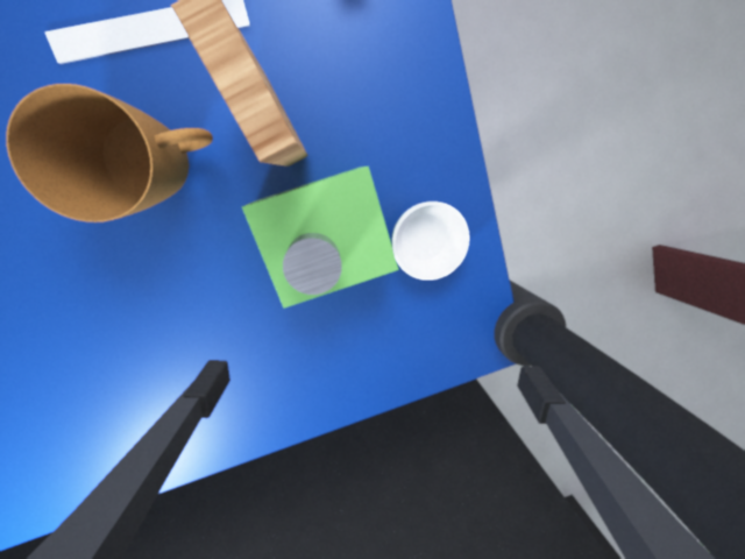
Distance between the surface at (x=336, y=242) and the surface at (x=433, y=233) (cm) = 13 cm
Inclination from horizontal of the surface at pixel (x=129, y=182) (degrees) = 0 deg
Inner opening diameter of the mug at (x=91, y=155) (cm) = 9 cm
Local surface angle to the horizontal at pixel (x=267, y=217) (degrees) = 0 deg
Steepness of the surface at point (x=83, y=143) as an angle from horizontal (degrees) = 83 deg
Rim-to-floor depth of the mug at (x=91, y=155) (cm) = 10 cm
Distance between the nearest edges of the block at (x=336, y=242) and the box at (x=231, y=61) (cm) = 2 cm
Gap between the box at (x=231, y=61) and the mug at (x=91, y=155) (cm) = 4 cm
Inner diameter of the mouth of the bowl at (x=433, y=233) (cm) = 8 cm
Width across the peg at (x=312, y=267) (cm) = 5 cm
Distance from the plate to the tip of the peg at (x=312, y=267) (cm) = 3 cm
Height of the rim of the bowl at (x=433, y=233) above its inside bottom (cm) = 3 cm
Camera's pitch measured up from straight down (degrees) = 18 deg
